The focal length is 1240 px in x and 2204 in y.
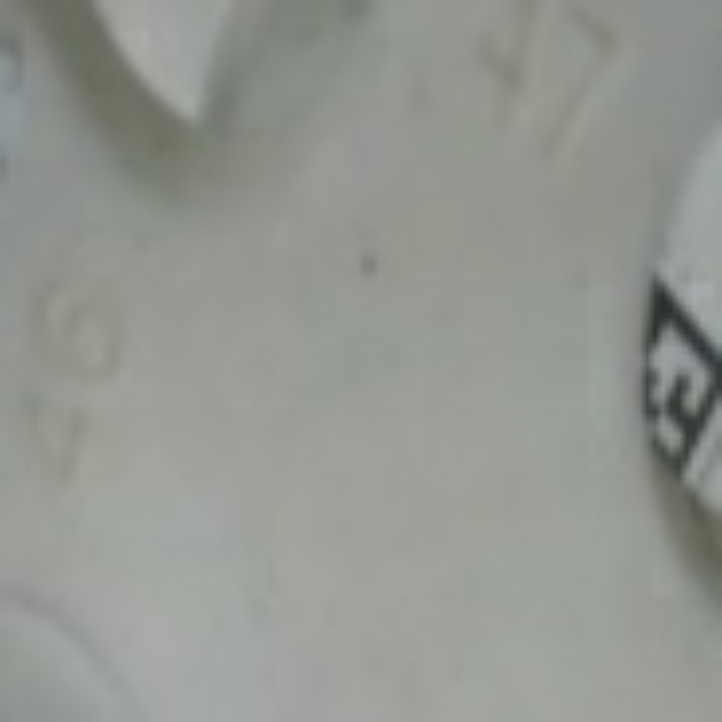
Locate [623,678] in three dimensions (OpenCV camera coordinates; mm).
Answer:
(20, 13, 93)

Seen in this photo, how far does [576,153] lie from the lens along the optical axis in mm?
85

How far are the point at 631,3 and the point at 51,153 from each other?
0.130ft

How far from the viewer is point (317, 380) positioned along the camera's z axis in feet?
0.29

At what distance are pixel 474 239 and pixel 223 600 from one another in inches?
0.95

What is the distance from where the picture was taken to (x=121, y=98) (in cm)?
8.9

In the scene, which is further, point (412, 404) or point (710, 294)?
point (710, 294)

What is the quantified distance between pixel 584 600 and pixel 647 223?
0.02 m

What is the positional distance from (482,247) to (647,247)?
11 millimetres

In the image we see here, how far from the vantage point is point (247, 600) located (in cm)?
9.2

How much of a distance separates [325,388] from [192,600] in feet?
0.05

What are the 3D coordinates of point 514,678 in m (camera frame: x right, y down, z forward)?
(0.012, 0.014, 0.093)

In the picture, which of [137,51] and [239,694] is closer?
[239,694]

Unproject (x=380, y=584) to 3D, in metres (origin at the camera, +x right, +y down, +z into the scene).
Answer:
(0.001, 0.009, 0.092)

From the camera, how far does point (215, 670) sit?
0.306 ft

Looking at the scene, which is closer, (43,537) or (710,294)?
(43,537)

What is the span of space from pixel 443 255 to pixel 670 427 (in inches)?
5.51

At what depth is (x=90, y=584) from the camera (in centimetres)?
9.2

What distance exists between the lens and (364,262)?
0.09 m

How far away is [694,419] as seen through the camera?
21.7 cm

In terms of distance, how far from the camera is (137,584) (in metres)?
0.09
